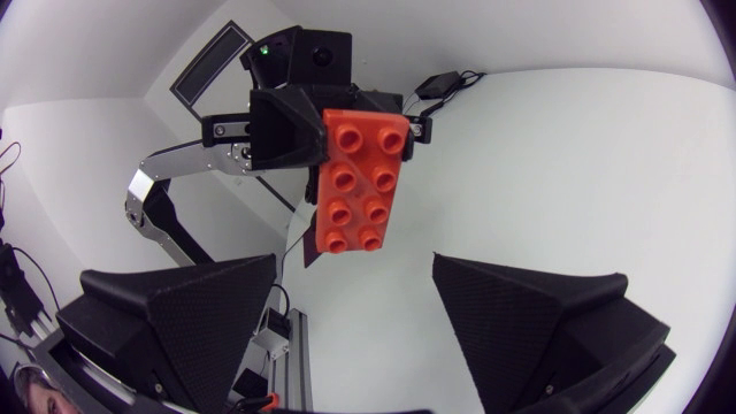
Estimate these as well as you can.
How far should the jaws open to grab the red brick, in centimeters? A rough figure will do.
=> 3 centimetres
How far into the scene is the red brick, counting from the camera?
(1) 5 centimetres
(2) 10 centimetres
=> 2
